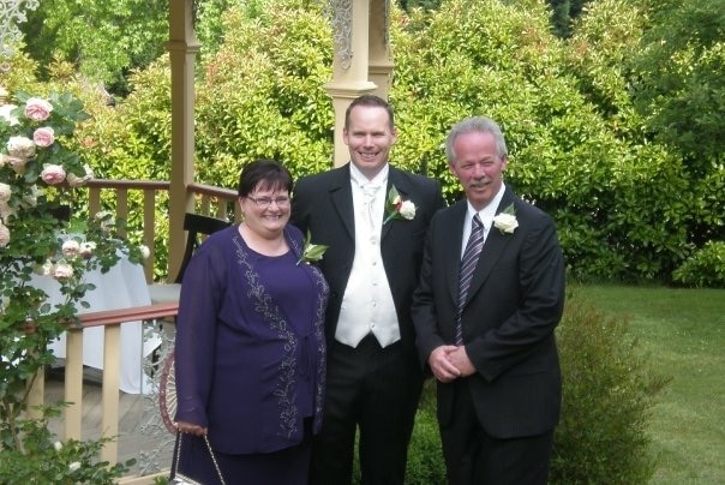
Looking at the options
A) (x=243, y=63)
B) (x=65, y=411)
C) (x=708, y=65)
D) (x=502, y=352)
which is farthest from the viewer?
(x=243, y=63)

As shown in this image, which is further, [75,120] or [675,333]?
[675,333]

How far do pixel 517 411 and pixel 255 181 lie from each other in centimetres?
125

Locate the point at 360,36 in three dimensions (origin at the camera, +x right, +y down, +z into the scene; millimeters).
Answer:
(-10, -1110, 7422)

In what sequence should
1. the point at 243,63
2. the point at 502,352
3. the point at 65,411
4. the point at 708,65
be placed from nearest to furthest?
1. the point at 502,352
2. the point at 65,411
3. the point at 708,65
4. the point at 243,63

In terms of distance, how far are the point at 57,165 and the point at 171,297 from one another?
4015mm

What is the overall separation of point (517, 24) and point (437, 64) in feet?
3.54

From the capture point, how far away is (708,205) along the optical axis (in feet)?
49.3

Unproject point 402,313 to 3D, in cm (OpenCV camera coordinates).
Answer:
(15, 27, 516)

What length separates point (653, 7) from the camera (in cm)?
1298

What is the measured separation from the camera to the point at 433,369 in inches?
196

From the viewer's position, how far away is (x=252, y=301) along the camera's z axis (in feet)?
15.9

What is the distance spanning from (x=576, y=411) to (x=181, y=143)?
4.80m

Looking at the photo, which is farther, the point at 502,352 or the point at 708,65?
the point at 708,65

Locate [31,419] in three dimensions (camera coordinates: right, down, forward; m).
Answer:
(-1.34, 0.72, 5.56)

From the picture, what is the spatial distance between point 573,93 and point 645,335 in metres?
3.28

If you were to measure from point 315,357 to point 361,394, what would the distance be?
0.32 metres

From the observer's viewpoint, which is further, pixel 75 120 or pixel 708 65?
pixel 708 65

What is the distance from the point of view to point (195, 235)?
375 inches

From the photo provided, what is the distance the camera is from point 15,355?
5.31m

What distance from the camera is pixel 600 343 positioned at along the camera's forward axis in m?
6.73

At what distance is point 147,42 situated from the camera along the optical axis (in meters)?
26.2

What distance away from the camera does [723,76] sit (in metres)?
11.7
